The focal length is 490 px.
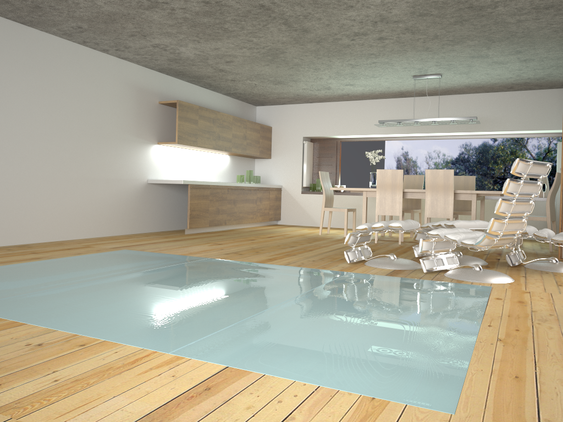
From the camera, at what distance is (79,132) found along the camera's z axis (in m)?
6.15

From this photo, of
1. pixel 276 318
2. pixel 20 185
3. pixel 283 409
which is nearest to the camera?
pixel 283 409

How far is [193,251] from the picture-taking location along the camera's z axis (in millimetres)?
5279

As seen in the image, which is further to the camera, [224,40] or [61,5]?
[224,40]

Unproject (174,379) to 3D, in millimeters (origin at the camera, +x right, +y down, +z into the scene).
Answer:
(-379, 647, 1716)

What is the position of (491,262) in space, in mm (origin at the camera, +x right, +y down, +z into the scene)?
(2157, 685, 5013)

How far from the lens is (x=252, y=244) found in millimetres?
6147

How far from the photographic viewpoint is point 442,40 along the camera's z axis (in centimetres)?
558

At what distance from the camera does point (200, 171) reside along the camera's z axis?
27.9 ft

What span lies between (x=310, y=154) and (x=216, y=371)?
8301 millimetres

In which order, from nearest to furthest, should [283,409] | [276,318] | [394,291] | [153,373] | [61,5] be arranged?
[283,409] → [153,373] → [276,318] → [394,291] → [61,5]

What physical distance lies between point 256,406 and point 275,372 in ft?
0.95

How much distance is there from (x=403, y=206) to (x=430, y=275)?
165 inches

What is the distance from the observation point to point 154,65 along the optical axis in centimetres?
706

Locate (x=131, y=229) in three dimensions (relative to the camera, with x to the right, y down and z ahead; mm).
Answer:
(-2164, 483, 7013)

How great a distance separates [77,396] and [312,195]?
325 inches

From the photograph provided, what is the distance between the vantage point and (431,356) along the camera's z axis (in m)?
2.03

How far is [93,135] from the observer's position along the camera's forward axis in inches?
250

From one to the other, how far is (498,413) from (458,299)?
174 cm

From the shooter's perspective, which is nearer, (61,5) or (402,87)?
(61,5)

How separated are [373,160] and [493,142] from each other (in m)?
2.67

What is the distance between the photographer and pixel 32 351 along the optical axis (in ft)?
6.47

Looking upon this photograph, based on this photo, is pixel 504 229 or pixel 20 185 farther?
pixel 20 185
